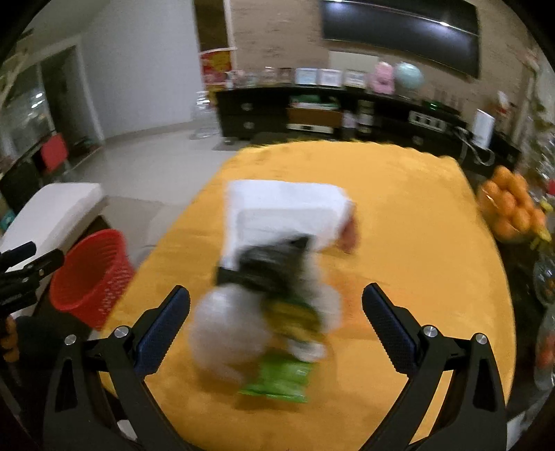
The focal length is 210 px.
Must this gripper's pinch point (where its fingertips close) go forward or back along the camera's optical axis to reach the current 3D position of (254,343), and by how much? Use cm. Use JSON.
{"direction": "forward", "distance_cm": 2.3}

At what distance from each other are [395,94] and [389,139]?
341 millimetres

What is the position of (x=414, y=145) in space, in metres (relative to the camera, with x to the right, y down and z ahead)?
(0.820, -0.492, 1.006)

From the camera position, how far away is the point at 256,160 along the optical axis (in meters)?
0.48

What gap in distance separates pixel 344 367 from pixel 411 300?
0.12 meters

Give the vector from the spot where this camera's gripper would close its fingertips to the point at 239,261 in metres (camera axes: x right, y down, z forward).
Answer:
(-0.032, -0.009, 0.049)

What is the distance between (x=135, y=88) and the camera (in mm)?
1751

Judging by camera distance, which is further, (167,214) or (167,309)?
(167,214)

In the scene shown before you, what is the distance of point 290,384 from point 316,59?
1790 mm

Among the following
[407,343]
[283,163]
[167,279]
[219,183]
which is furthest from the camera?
[283,163]

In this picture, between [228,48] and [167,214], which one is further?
[228,48]

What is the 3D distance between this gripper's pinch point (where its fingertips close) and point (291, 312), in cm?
4.2

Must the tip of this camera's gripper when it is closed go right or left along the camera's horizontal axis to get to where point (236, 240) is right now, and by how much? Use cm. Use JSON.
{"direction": "left", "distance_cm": 3.8}

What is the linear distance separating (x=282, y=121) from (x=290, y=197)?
1.29 m

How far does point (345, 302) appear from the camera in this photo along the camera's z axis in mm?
228

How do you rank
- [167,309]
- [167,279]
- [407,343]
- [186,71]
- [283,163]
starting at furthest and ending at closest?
[186,71] > [283,163] > [167,279] > [167,309] > [407,343]

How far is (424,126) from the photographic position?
3.034 feet

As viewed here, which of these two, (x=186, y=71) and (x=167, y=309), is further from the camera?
(x=186, y=71)

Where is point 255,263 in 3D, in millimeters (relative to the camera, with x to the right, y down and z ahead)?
(-16, 28, 169)

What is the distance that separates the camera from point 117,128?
2.28 m

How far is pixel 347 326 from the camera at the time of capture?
0.21 meters

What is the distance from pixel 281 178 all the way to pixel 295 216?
0.791 ft

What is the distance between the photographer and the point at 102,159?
1.95 m

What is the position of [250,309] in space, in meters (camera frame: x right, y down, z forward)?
(-0.020, 0.063, 0.157)

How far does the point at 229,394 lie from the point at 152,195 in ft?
4.18

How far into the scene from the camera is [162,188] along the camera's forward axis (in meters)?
1.18

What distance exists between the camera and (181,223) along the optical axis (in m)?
0.34
